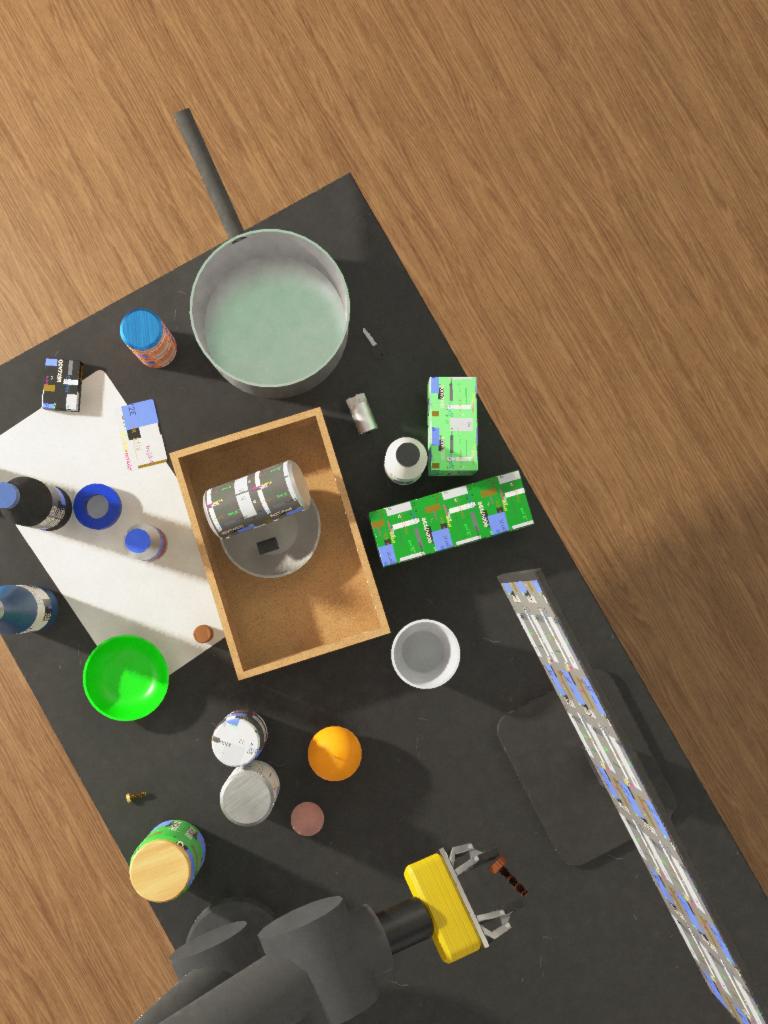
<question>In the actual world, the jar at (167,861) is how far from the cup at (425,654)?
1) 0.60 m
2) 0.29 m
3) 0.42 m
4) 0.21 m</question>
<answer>3</answer>
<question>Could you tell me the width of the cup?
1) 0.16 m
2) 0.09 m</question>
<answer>2</answer>
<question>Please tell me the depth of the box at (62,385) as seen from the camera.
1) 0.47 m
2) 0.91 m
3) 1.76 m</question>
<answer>3</answer>
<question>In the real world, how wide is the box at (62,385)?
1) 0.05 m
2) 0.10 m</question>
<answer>1</answer>
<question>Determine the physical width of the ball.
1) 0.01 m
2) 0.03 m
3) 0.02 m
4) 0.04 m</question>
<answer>4</answer>
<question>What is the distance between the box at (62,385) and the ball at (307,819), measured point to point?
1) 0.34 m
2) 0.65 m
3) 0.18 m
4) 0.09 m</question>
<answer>2</answer>
